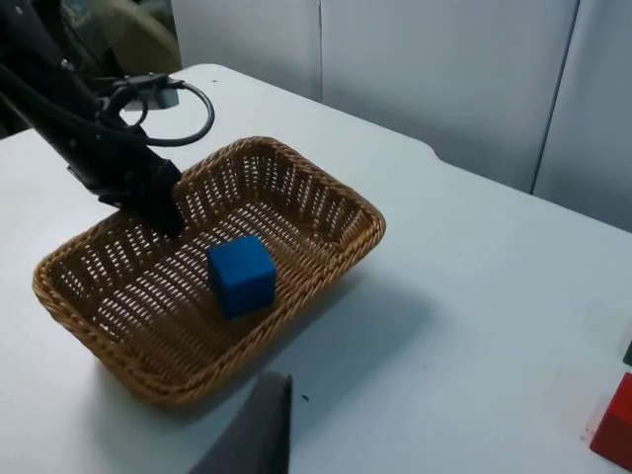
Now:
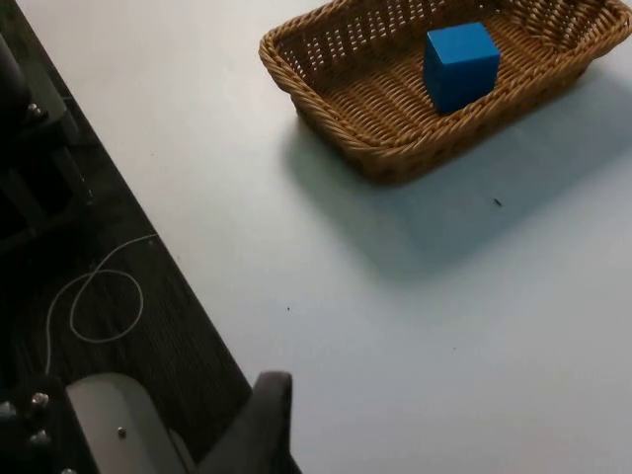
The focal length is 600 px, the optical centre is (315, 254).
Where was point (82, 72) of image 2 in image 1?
out of view
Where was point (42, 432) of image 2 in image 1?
out of view
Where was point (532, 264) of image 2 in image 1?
[341, 457]
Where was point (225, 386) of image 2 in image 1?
out of view
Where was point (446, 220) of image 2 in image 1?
hidden
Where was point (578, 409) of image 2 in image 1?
out of view
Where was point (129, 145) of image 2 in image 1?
out of view
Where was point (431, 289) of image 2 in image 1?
out of view
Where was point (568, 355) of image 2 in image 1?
out of view
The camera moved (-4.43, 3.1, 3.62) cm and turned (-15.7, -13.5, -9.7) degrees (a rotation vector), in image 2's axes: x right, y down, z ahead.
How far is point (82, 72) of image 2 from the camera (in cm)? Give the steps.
Same point in image 1: out of view, so can't triangulate
Depth ≈ 62.4 cm
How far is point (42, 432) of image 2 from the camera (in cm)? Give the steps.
Same point in image 1: out of view, so can't triangulate
Depth ≈ 32.4 cm
